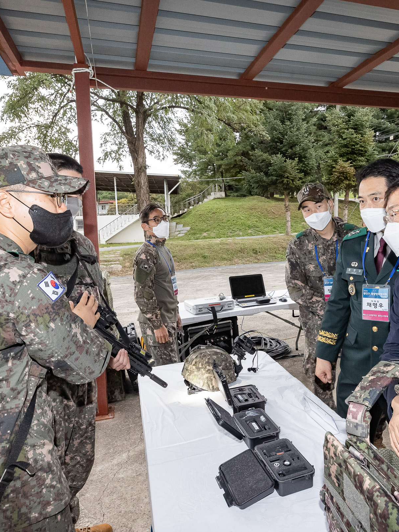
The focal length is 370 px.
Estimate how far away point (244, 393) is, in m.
2.19
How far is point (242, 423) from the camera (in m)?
1.89
